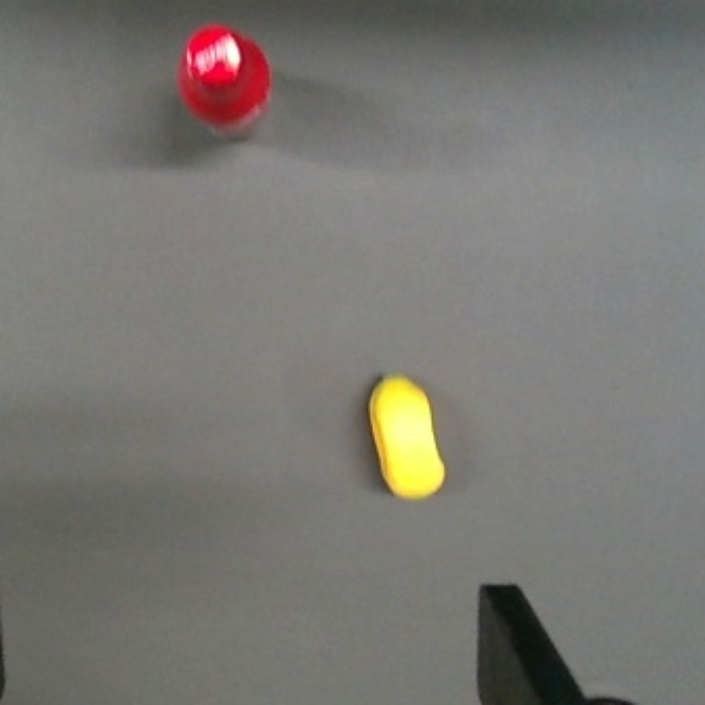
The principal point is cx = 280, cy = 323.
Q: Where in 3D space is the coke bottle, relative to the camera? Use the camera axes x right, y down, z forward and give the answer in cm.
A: [-2.7, -11.5, 38.0]
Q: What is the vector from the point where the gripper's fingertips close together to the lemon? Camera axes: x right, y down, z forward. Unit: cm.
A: [9.3, 2.4, 38.5]
